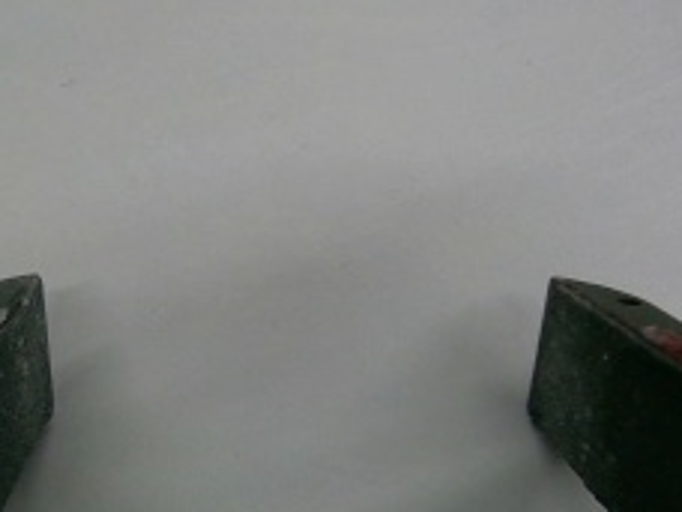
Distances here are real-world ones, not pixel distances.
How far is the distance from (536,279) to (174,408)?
69mm

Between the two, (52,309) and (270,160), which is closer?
(52,309)

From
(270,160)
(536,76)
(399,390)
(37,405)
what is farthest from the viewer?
(536,76)

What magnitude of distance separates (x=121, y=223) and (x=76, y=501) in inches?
2.03

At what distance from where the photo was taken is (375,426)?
108 millimetres

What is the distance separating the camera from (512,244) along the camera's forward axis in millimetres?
130

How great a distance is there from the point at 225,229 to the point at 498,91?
0.223 ft

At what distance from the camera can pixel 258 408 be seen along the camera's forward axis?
107 millimetres

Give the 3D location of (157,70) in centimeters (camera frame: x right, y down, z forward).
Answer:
(-4.1, -4.1, 14.0)

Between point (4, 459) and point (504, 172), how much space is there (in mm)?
106

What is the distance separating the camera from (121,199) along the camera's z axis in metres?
0.123

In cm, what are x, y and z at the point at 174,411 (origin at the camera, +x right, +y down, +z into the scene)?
(-2.8, 2.6, 10.4)

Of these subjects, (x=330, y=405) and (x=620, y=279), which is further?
(x=620, y=279)

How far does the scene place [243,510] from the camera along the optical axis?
0.324 ft

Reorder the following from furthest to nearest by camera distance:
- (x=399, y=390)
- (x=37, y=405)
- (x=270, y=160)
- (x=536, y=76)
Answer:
(x=536, y=76) > (x=270, y=160) > (x=399, y=390) > (x=37, y=405)

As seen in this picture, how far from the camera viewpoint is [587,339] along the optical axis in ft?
0.285

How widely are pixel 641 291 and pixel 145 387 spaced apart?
0.091 meters

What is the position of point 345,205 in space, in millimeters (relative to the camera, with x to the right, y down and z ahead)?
(0, -10, 129)

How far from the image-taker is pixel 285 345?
11.3 cm

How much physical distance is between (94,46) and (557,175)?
103mm

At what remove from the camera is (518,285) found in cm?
12.5

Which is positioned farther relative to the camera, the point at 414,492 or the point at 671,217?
the point at 671,217

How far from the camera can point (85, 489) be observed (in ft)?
0.316
